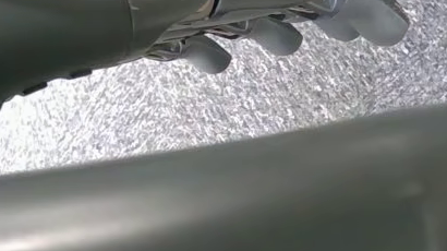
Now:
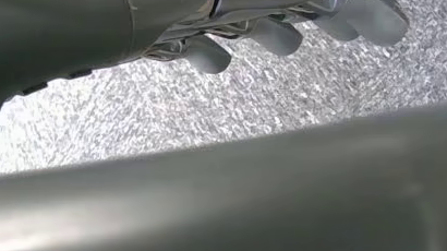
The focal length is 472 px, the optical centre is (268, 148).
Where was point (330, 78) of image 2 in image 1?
[346, 72]
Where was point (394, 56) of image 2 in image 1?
[412, 53]
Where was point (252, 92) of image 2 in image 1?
[265, 82]
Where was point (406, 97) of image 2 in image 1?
[422, 96]
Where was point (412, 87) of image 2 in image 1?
[430, 86]
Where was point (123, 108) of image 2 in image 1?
[135, 92]
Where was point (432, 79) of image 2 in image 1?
out of view
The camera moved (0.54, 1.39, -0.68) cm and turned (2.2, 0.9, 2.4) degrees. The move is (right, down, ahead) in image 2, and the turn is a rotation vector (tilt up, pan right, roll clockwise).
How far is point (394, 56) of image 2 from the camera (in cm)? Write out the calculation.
Same point in image 1: (412, 53)
Lens distortion: small
With the camera's turn undone = (412, 53) rotated by (-2.2, -0.9, -2.4) degrees = (399, 66)
Shift in y = 66 − 56 = 10 px
Pixels from centre = 66 − 148 = -82 px
Depth = (focal length × move down − pixels from centre × move ahead) ÷ shift = (472 × 1.39 − (-82) × (-0.68)) ÷ 10 = (656.08 − 55.76) ÷ 10 = 600.32 ÷ 10 = 60.0 cm
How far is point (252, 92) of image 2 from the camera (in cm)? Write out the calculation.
Same point in image 1: (265, 82)
Lens distortion: small
With the camera's turn undone = (265, 82) rotated by (-2.2, -0.9, -2.4) degrees = (255, 101)
Shift in y = 101 − 92 = 9 px, too small to triangulate
Depth ≈ 72.7 cm
